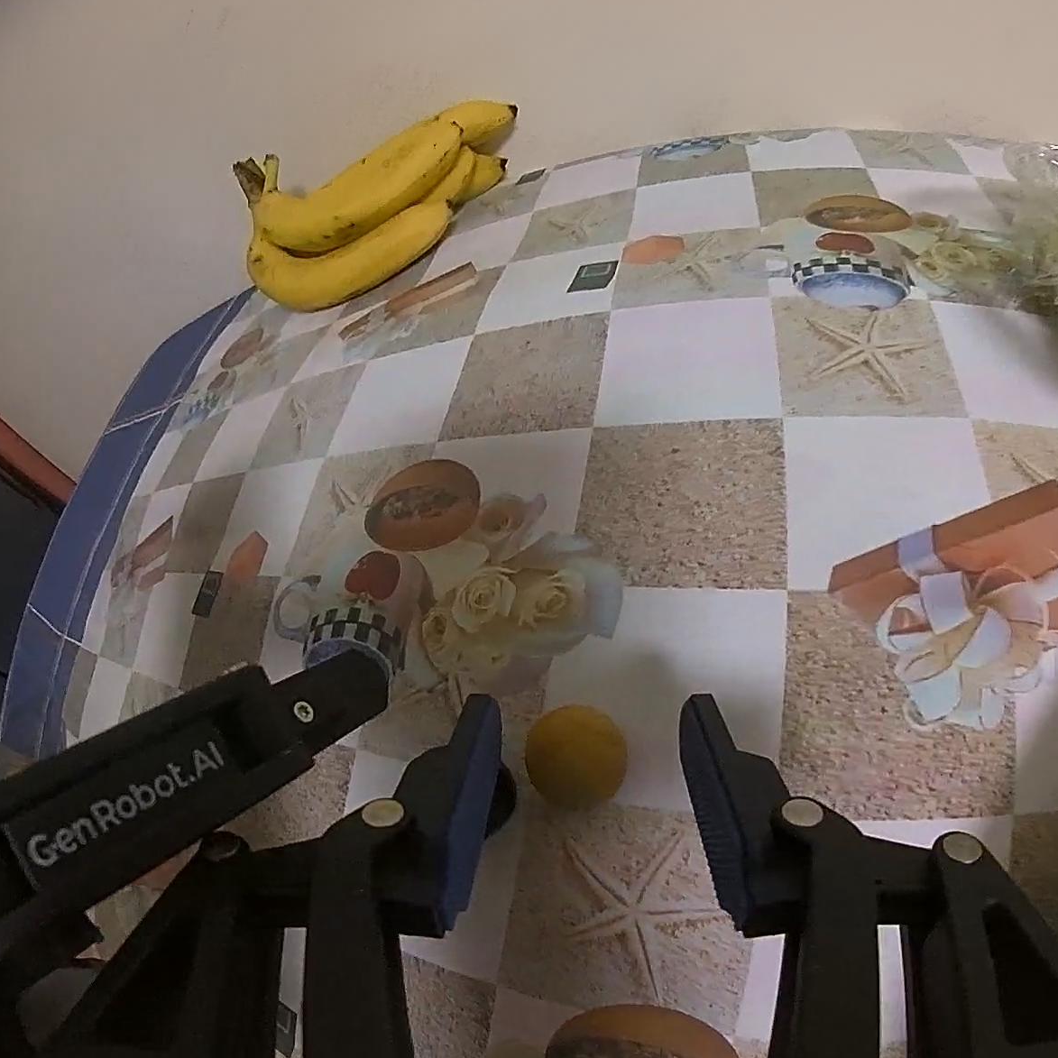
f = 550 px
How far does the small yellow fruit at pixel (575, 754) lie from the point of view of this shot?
12.8 centimetres.

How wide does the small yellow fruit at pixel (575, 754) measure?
2.6 centimetres.

